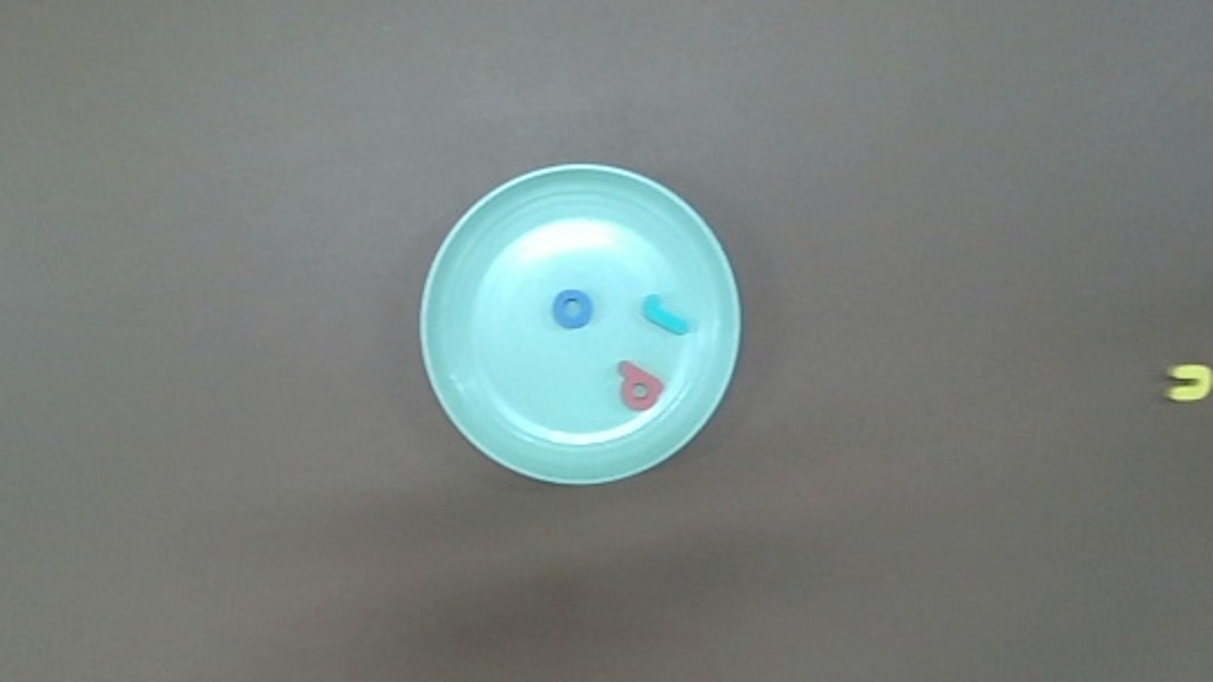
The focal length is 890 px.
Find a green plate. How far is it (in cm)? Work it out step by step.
Location: (577, 336)
Endpoints: (422, 323), (739, 323)
Size in pixels = 739 - 422 = 317 px
Real size ≈ 19.7 cm
Depth = focal length * real size / size in pixels = 890 * 19.7 / 317 = 55.3 cm
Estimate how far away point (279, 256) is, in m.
0.565
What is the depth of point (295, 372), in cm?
58.1
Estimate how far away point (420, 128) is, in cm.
54.9
